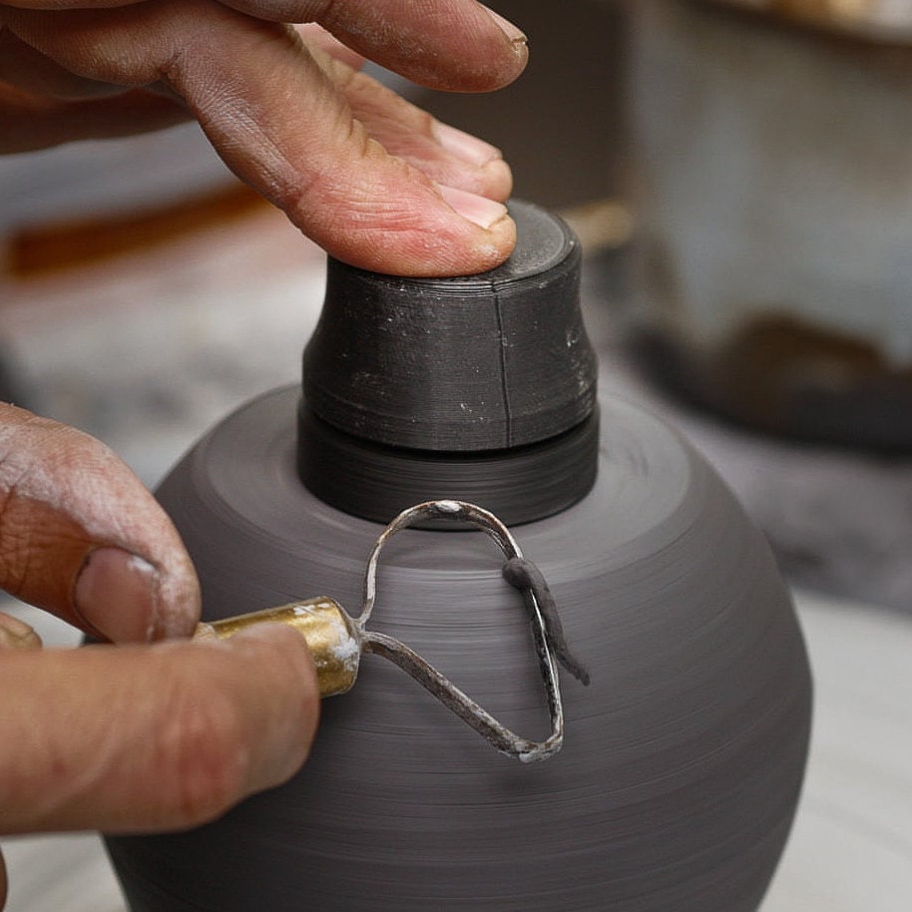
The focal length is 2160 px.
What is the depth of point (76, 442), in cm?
36.6
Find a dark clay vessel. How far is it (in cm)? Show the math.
Location: (442, 593)
Edges: (208, 613), (806, 692)
Size in pixels = √((806 − 208)² + (692 − 613)²) = 603 px
Real size ≈ 10.6 cm
Distance from the camera = focal length × real size ÷ size in pixels = 2160 × 10.6 ÷ 603 = 38.0 cm
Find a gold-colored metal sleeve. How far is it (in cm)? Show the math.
Location: (313, 629)
Edges: (200, 625), (359, 653)
Size in pixels = √((359 − 200)² + (653 − 625)²) = 161 px
Real size ≈ 2.7 cm
Distance from the camera = focal length × real size ÷ size in pixels = 2160 × 2.7 ÷ 161 = 36.2 cm
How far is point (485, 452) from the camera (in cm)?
39.1
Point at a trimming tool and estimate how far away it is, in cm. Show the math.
Location: (356, 638)
Edges: (204, 623), (584, 671)
Size in pixels = √((584 − 204)² + (671 − 623)²) = 383 px
Real size ≈ 6.3 cm
Distance from the camera = focal length × real size ÷ size in pixels = 2160 × 6.3 ÷ 383 = 35.5 cm
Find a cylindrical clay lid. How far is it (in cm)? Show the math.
Location: (457, 349)
Edges: (303, 383), (581, 323)
Size in pixels = √((581 − 303)² + (383 − 323)²) = 284 px
Real size ≈ 5.1 cm
Distance from the camera = focal length × real size ÷ size in pixels = 2160 × 5.1 ÷ 284 = 38.8 cm
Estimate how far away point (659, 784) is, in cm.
37.6
